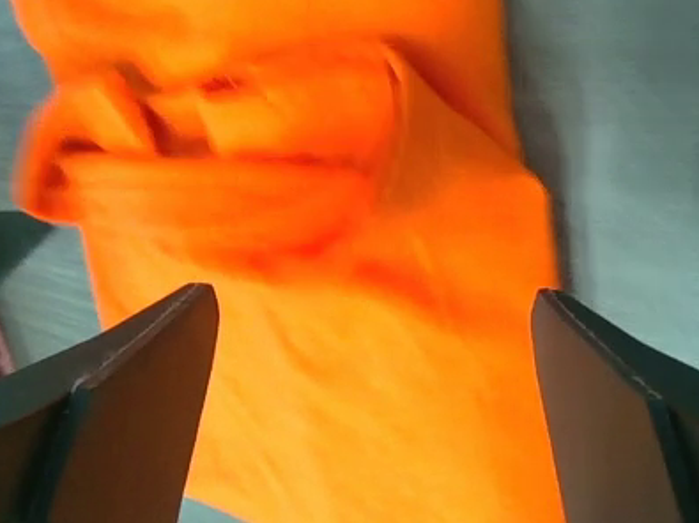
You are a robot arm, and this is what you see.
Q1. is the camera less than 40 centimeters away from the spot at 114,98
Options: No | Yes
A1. Yes

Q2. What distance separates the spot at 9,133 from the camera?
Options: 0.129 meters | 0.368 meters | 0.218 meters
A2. 0.368 meters

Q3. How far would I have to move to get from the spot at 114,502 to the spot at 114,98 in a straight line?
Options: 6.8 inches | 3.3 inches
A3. 6.8 inches

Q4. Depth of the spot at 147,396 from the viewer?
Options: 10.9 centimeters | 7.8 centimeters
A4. 10.9 centimeters

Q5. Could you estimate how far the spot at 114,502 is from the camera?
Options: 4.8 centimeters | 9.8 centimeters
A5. 9.8 centimeters

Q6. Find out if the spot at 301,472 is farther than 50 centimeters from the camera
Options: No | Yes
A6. No

